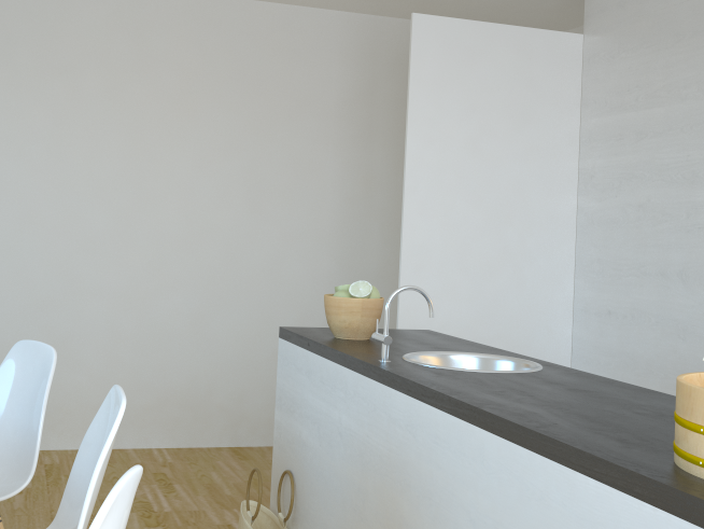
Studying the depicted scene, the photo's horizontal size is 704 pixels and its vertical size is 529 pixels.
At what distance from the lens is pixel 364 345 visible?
3.08 m

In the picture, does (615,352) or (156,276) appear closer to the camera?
(615,352)

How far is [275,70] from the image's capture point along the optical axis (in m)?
5.76

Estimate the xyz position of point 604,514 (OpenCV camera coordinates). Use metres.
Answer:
(0.41, 0.41, 1.62)

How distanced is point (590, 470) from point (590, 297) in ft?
10.7

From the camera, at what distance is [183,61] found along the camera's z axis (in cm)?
557

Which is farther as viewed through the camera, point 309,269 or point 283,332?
point 309,269

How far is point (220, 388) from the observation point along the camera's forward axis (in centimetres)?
574

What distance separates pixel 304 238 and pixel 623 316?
2081 millimetres

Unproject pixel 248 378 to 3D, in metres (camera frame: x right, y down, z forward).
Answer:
(-0.63, 0.68, 5.80)

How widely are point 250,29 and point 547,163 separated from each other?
2027 millimetres

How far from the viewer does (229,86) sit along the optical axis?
5.67 metres

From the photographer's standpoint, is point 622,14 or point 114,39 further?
point 114,39

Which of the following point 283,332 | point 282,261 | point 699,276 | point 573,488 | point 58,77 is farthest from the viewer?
point 282,261

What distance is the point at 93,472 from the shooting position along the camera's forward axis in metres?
2.35

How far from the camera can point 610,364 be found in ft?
15.3

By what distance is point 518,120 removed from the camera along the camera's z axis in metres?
4.81

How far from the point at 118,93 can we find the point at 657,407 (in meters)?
4.07

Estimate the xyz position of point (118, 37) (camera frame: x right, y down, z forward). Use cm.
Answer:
(-136, -133, 544)

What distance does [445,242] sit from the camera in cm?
470

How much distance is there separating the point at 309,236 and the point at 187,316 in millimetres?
888

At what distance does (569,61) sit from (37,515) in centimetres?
337

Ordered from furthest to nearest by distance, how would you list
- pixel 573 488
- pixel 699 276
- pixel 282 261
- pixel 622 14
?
pixel 282 261 > pixel 622 14 > pixel 699 276 > pixel 573 488
